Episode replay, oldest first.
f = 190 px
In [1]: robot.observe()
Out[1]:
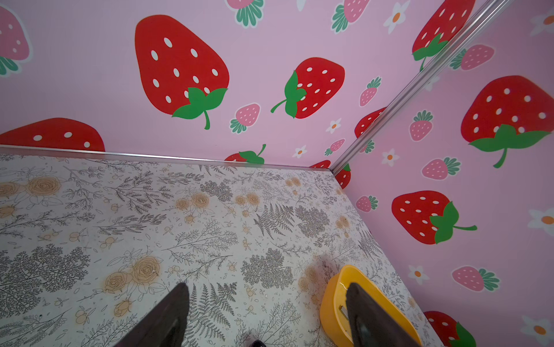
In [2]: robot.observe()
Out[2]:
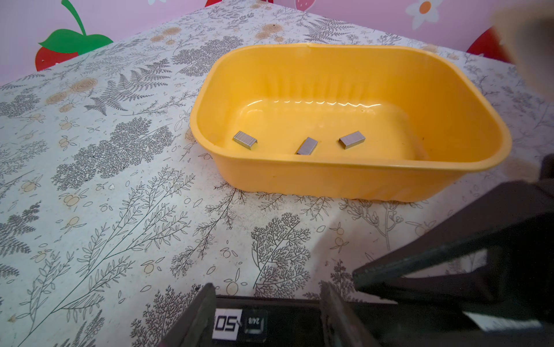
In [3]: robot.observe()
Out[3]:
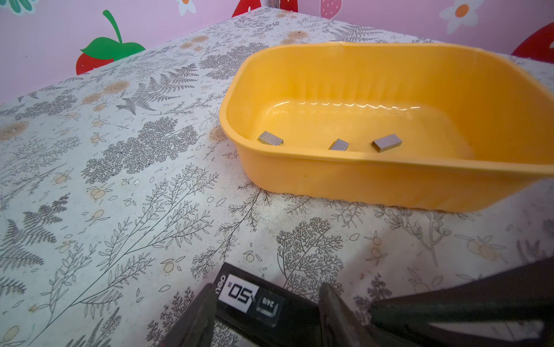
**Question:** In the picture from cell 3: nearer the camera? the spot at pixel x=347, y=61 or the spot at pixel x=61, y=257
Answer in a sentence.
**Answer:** Of the spot at pixel x=347, y=61 and the spot at pixel x=61, y=257, the one in front from the camera's view is the spot at pixel x=61, y=257.

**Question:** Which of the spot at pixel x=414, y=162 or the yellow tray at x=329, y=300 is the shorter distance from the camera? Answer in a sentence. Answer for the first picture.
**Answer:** Between the spot at pixel x=414, y=162 and the yellow tray at x=329, y=300, the one more in the foreground is the yellow tray at x=329, y=300.

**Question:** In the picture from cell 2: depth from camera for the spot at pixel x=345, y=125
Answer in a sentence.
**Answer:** The distance between the lens and the spot at pixel x=345, y=125 is 24.1 cm.

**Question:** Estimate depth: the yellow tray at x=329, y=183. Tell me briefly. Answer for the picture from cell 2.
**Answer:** The depth of the yellow tray at x=329, y=183 is 15.8 cm.

